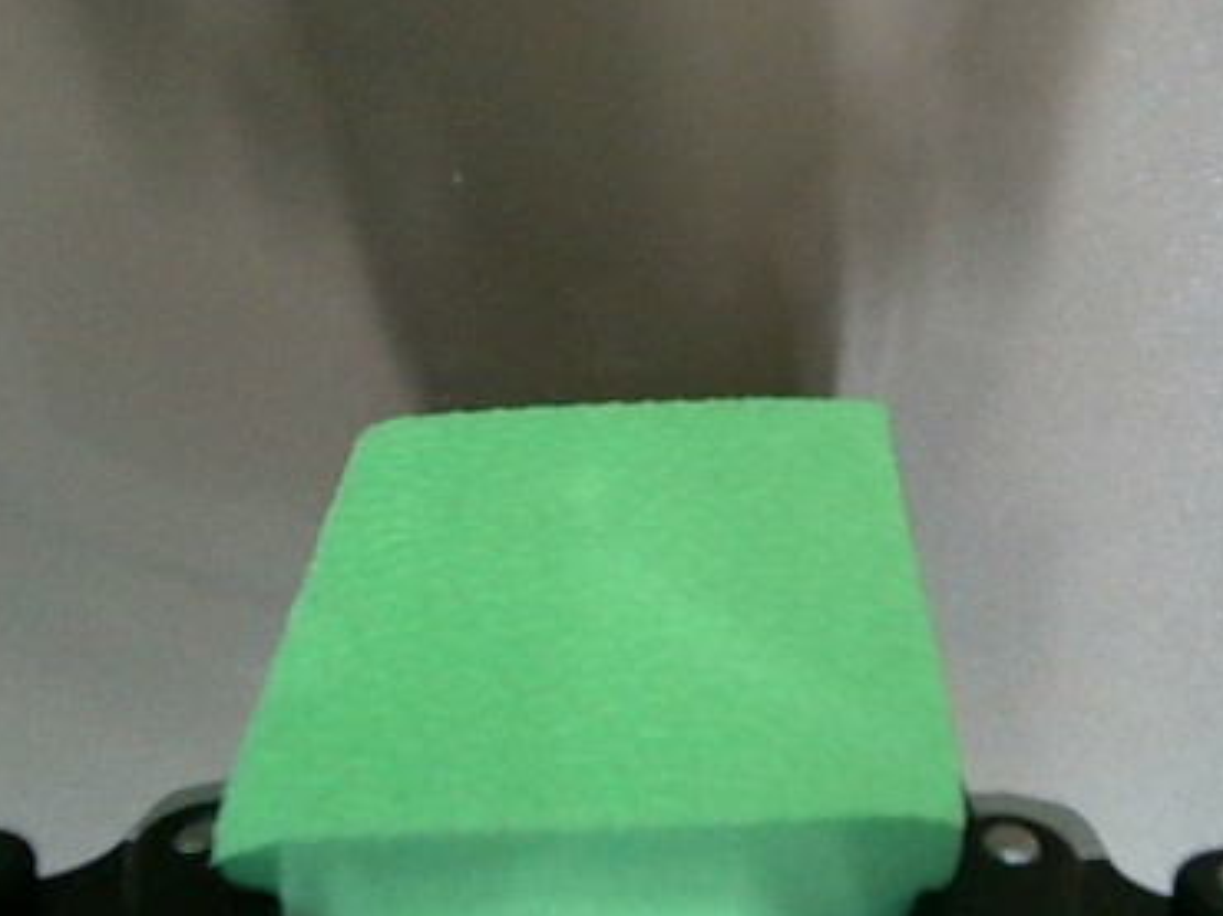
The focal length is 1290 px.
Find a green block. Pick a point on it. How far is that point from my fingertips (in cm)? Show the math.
Where the fingertips would meet: at (644, 760), depth ≈ 16.4 cm
Green block: at (593, 782), depth ≈ 10.2 cm
Forward = object depth - fingertip depth = 10.2 - 16.4 = -6.2 cm
Right of the fingertips ≈ 0.0 cm
Down from the fingertips ≈ -2.2 cm
Straight-line distance = sqrt(forward^2 + right^2 + down^2) = sqrt((-6.2)^2 + 0.0^2 + (-2.2)^2) = 6.6 cm
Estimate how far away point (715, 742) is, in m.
0.106
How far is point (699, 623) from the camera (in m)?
0.117
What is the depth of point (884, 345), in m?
0.178
